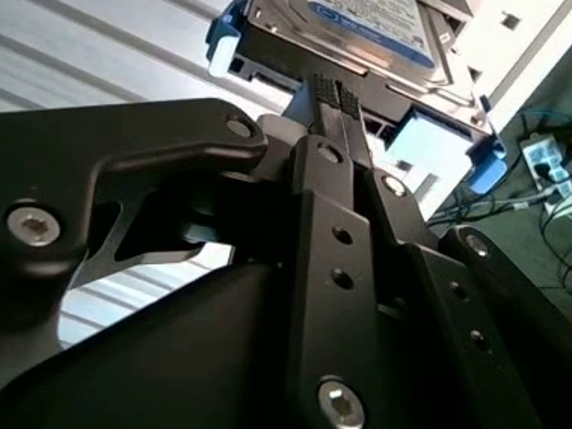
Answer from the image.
Need to know how much deeper point (x=569, y=234) is than the disk seen at (x=358, y=8). [inches] No need to be exact. Answer in JSON.
=> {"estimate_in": 49}
What's the depth of point (x=144, y=82) in this frame? [inches] No need to be exact. Answer in JSON.
=> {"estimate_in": 15}
Estimate depth: point (x=73, y=327). [inches] No need to be exact. Answer in JSON.
=> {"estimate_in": 22}
depth from camera for point (x=464, y=328)
[inches] No need to be exact. Answer in JSON.
=> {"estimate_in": 3}
Tell which is farther away: point (x=29, y=86) or point (x=473, y=2). Answer in JSON.
=> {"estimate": "point (x=29, y=86)"}
